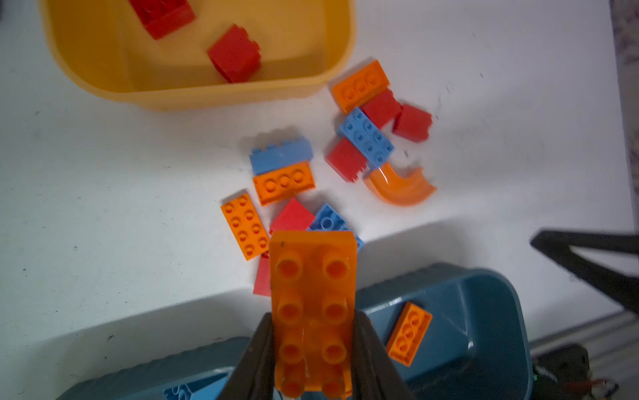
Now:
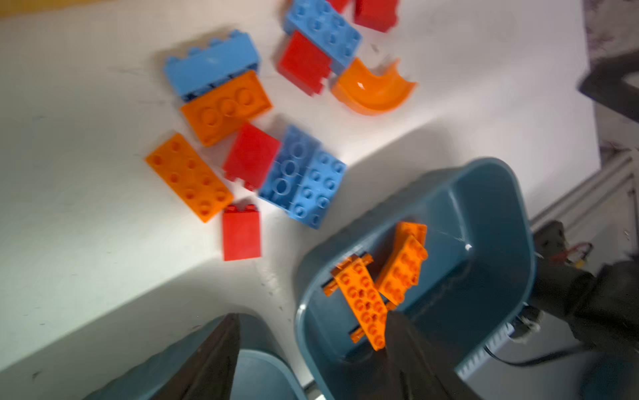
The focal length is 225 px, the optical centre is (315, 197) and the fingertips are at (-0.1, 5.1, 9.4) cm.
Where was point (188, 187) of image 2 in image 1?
[243, 232]
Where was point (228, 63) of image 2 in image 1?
[291, 158]
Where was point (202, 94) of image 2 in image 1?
[269, 171]
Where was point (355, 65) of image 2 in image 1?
[385, 167]
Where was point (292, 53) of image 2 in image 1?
[338, 152]
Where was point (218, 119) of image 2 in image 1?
[275, 188]
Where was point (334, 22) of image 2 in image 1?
[374, 136]
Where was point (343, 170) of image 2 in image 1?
[360, 245]
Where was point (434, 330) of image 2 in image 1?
out of view
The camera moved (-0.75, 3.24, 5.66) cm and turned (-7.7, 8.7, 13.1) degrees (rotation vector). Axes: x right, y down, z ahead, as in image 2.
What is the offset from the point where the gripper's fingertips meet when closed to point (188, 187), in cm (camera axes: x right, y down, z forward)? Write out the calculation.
Same point in image 1: (243, 232)
Lens distortion: small, but non-square pixels can throw off triangulation
Depth ≈ 18.0 cm
Right of the camera = (x − centre x) × depth / focal length = (188 − 315) × 18.0 / 225 = -10.2 cm
Down from the camera = (y − centre y) × depth / focal length = (187 − 197) × 18.0 / 225 = -0.8 cm
Offset = (right, down, depth) − fingertips = (-10.2, -0.8, 18.0) − (-0.1, 5.1, 9.4) = (-10.1, -5.9, 8.6) cm
Between the fingers? no
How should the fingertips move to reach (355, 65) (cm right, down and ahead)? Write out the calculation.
Same point in image 1: (385, 167)
Lens distortion: small, but non-square pixels can throw off triangulation
Depth ≈ 20.6 cm
Right of the camera ≈ 3.7 cm
Down from the camera ≈ -11.3 cm
Offset = (right, down, depth) − fingertips = (3.7, -11.3, 20.6) − (-0.1, 5.1, 9.4) = (3.8, -16.4, 11.2) cm
Between the fingers? no
